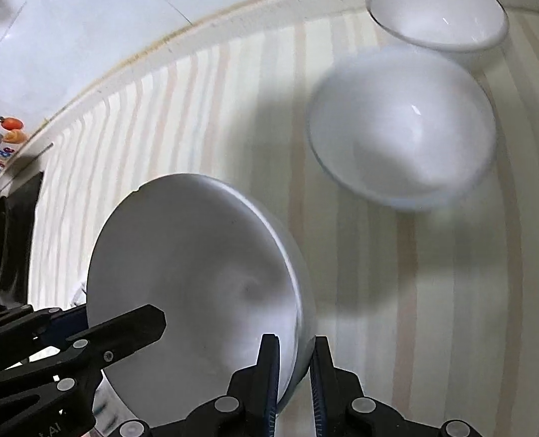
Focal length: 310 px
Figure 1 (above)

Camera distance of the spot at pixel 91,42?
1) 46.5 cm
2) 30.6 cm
2

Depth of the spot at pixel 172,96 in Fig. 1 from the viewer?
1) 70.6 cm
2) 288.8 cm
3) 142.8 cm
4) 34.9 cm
4

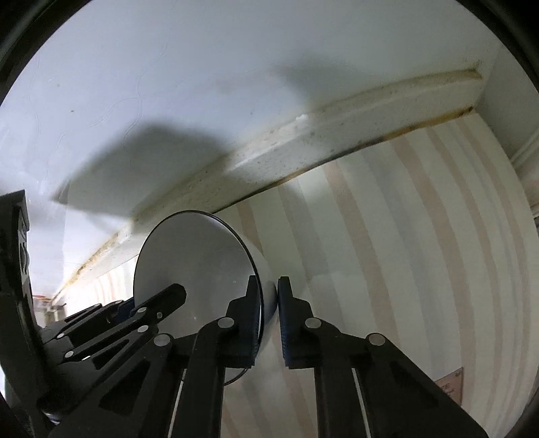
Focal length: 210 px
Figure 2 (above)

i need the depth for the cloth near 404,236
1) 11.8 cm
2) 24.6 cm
1

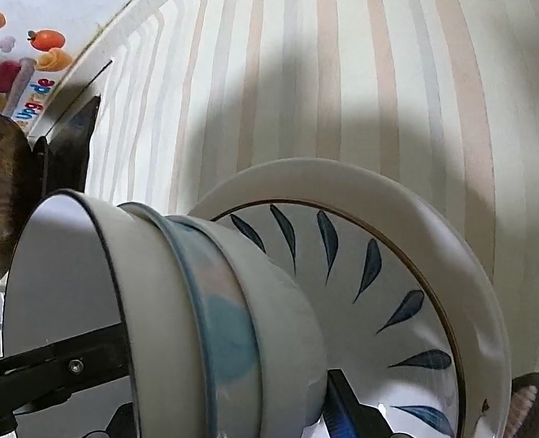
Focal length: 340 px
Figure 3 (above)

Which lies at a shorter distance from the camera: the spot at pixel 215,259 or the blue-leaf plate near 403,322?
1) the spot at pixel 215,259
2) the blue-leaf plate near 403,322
1

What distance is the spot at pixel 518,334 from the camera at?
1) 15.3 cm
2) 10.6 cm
2

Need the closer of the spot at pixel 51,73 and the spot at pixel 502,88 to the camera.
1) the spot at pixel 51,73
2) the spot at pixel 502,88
2

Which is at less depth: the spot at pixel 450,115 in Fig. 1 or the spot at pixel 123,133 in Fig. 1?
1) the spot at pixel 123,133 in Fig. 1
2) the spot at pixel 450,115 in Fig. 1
2

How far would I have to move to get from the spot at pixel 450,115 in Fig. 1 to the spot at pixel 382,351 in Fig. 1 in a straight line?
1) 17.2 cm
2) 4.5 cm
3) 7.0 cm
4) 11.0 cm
1

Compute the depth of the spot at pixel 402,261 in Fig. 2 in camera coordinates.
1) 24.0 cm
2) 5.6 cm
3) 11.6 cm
3

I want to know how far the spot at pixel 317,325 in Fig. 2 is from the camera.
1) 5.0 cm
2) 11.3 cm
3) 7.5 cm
3

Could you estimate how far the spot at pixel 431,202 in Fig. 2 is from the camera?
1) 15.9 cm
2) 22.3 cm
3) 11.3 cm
3

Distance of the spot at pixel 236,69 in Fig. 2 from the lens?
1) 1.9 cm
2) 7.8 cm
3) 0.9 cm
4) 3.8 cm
2

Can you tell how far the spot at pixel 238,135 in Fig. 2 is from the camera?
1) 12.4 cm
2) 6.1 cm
1

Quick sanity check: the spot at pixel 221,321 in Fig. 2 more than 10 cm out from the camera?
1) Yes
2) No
2

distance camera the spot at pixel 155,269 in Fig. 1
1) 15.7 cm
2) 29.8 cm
1

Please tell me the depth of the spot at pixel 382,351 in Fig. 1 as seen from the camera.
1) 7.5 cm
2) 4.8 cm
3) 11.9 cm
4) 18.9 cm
4

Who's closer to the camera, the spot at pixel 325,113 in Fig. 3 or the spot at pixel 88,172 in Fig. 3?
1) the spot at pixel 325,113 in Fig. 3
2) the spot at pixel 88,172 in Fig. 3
1

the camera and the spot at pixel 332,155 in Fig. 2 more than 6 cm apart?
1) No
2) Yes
2

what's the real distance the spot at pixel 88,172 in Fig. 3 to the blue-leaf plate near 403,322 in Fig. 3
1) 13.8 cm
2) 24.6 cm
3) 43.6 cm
3

